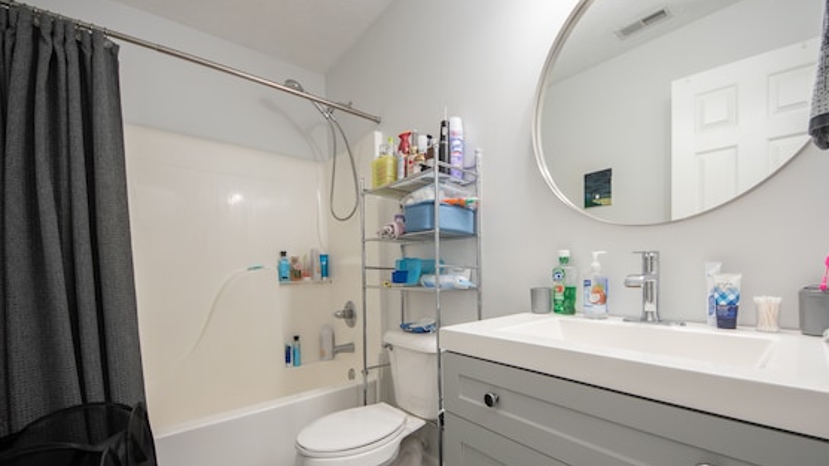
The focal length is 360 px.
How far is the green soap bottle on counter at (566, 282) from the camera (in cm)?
115.8
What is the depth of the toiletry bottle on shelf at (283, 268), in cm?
232.6
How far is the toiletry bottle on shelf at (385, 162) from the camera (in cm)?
160.2
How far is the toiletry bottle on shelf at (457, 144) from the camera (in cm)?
141.6
